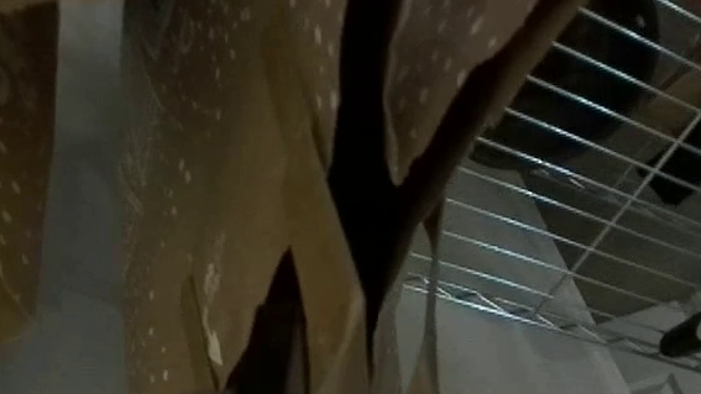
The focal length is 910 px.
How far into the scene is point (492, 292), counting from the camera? Point (492, 292) sits about 46.3 inches away.
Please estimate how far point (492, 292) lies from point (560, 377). That's roughly 5.8 inches.
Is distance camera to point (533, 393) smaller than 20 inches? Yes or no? No.
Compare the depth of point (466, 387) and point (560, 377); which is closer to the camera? point (466, 387)
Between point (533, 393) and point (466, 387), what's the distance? approx 5.7 inches
